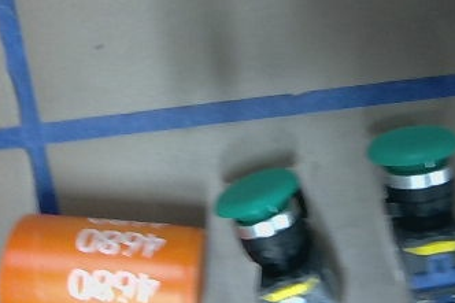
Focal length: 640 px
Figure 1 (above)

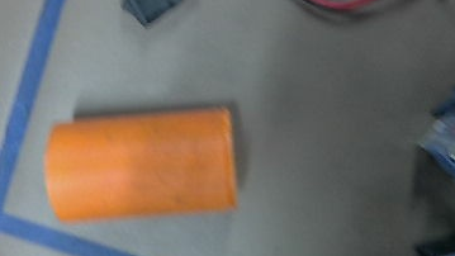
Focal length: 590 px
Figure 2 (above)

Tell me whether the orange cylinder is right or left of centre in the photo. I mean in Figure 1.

left

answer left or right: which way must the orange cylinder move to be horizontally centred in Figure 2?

right

